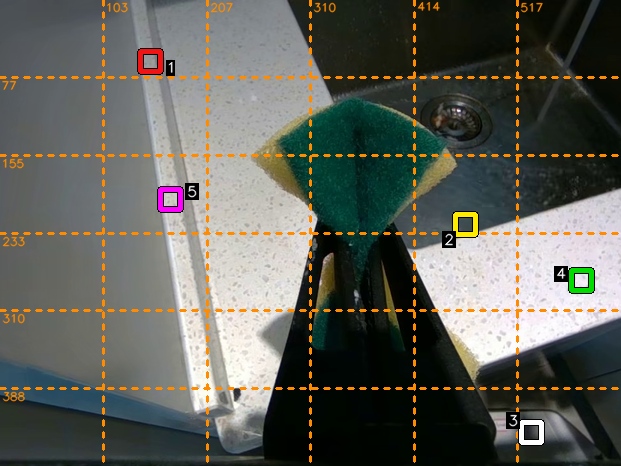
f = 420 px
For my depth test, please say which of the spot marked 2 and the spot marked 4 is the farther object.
The spot marked 2
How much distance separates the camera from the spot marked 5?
Approx. 320 millimetres
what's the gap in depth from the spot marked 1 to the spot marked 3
Approx. 424 millimetres
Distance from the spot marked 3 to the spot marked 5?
Approx. 864 millimetres
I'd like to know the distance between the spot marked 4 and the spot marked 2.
Approx. 290 millimetres
